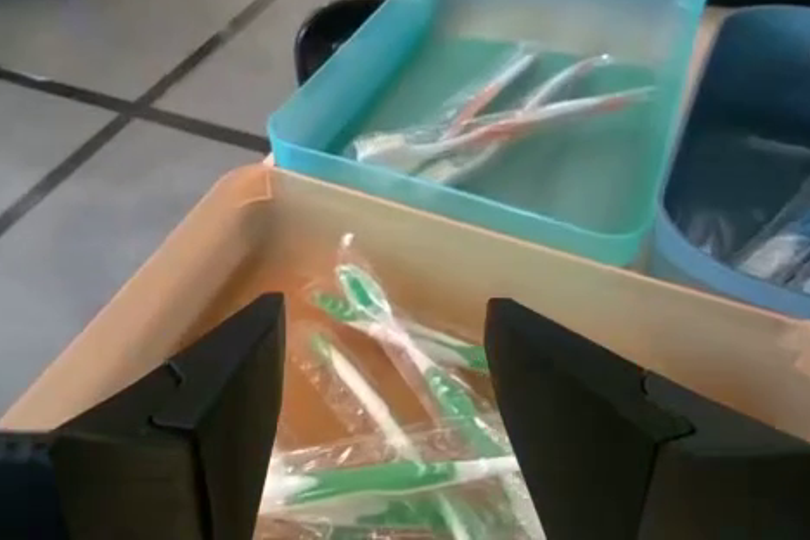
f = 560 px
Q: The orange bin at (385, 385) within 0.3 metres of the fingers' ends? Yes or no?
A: Yes
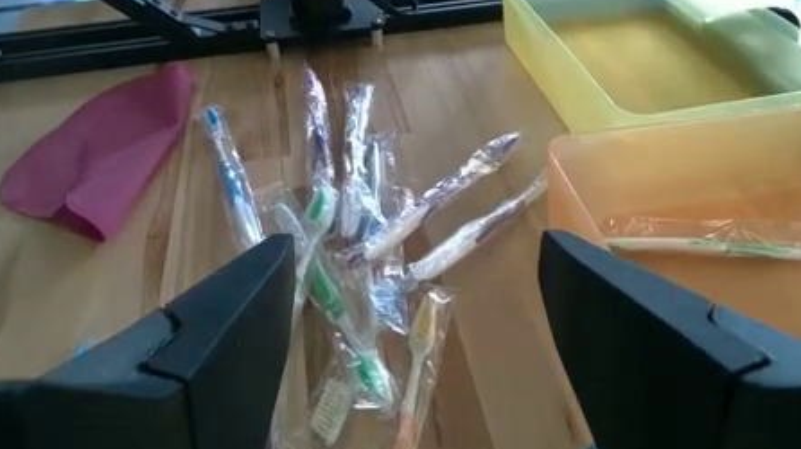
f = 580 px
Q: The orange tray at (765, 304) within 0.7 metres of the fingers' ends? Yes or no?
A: Yes
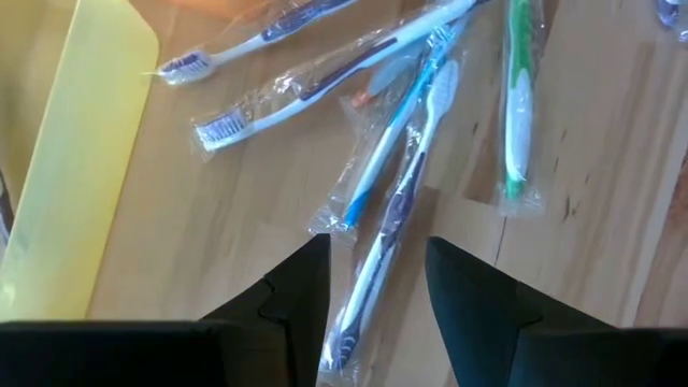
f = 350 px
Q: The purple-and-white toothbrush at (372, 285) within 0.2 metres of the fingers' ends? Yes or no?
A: Yes
